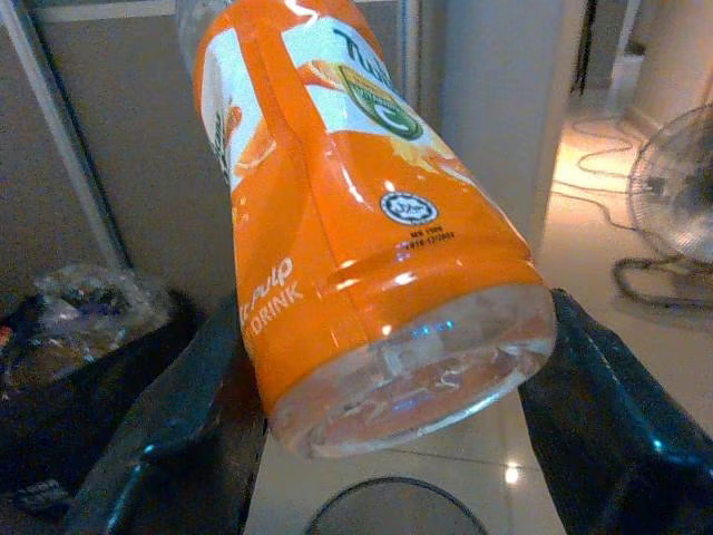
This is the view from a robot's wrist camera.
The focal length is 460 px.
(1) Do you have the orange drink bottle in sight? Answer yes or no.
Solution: Yes.
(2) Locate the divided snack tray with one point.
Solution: No divided snack tray in view.
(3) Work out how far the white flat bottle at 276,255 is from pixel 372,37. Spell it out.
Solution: Not in view.
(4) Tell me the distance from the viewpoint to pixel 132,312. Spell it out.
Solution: Eighty-three centimetres.
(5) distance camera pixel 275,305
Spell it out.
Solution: Seven centimetres.
